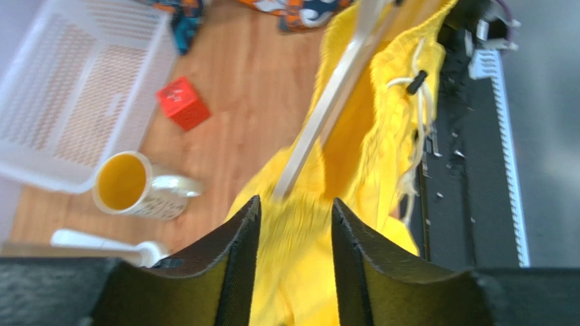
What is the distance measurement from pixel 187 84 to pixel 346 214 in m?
0.48

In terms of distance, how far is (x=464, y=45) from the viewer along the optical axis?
50.4cm

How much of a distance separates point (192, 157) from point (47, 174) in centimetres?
22.3

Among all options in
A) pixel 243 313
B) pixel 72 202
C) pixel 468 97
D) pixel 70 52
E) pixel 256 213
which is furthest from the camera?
pixel 70 52

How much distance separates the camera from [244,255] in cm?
10.4

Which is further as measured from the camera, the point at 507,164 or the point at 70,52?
the point at 70,52

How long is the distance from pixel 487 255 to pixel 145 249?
1.671 ft

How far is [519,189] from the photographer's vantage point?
1.436ft

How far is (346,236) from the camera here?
0.10 metres

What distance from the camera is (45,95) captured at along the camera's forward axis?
0.60 meters

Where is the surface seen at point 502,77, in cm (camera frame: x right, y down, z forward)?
(33.7, -13.5, 48.4)

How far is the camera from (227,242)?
0.299ft

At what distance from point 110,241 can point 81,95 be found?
316 millimetres

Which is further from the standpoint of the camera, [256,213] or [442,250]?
[442,250]

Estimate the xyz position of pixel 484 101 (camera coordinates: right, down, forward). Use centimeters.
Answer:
(30.5, -9.7, 47.9)

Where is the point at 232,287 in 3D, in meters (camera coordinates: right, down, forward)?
(-0.016, 0.034, 0.084)

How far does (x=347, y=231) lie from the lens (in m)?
0.10

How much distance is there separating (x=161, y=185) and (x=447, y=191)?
0.41 metres

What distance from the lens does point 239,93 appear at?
1.893ft

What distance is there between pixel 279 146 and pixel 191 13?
29.1 cm

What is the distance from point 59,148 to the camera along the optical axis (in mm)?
620

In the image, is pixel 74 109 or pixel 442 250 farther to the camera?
pixel 74 109

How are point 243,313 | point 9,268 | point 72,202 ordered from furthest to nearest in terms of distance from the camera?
point 72,202
point 243,313
point 9,268
